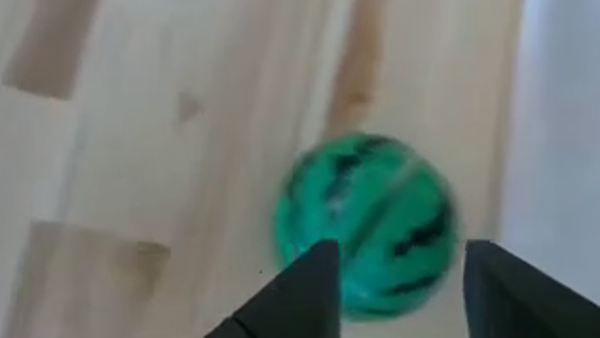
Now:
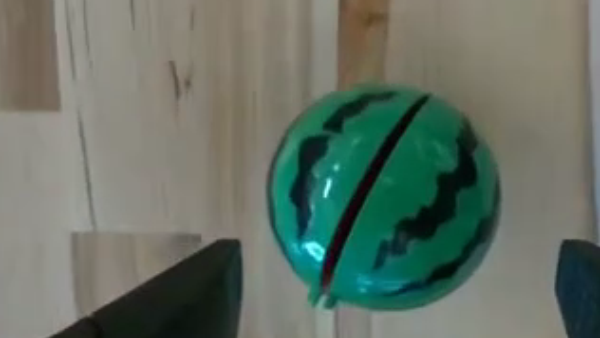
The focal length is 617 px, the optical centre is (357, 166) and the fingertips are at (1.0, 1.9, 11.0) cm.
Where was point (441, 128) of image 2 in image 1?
[433, 171]
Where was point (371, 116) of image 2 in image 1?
[389, 150]
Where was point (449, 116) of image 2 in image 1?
[434, 167]
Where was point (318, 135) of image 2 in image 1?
[348, 154]
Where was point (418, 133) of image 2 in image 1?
[421, 169]
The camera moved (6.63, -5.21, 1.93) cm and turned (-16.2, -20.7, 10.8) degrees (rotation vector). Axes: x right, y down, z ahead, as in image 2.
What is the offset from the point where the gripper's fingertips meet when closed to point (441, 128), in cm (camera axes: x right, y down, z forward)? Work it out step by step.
Match in image 1: (433, 171)
Lens distortion: small
With the camera's turn undone = (433, 171) rotated by (16.2, 20.7, -10.8) degrees = (672, -61)
Disparity in x = 672 - 441 = 231 px
Pixels from centre = 672 - 357 = 315 px
Depth = (focal length * move right - pixels from centre * move ahead) / disparity = (617 * 6.63 - 315 * 1.93) / 231 = (4090.71 - 607.95) / 231 = 3482.76 / 231 = 15.1 cm
Right of the camera = (x - centre x) * depth / focal length = (441 - 357) * 15.1 / 617 = 2.1 cm
Down from the camera = (y - centre y) * depth / focal length = (128 - 166) * 15.1 / 617 = -0.9 cm
Offset = (right, down, depth) - fingertips = (2.1, -0.9, 15.1) - (1.0, 1.9, 11.0) = (1.1, -2.8, 4.1) cm
Would the fingertips close on that exact spot? no
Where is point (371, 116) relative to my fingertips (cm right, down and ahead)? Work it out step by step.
Match in image 1: (389, 150)
Lens distortion: small
With the camera's turn undone = (389, 150) rotated by (16.2, 20.7, -10.8) degrees = (613, -72)
Disparity in x = 613 - 371 = 242 px
Pixels from centre = 613 - 357 = 256 px
Depth = (focal length * move right - pixels from centre * move ahead) / disparity = (617 * 6.63 - 256 * 1.93) / 242 = (4090.71 - 494.08) / 242 = 3596.63 / 242 = 14.9 cm
Right of the camera = (x - centre x) * depth / focal length = (371 - 357) * 14.9 / 617 = 0.3 cm
Down from the camera = (y - centre y) * depth / focal length = (116 - 166) * 14.9 / 617 = -1.2 cm
Offset = (right, down, depth) - fingertips = (0.3, -1.2, 14.9) - (1.0, 1.9, 11.0) = (-0.7, -3.1, 3.9) cm
Would the fingertips close on that exact spot? no
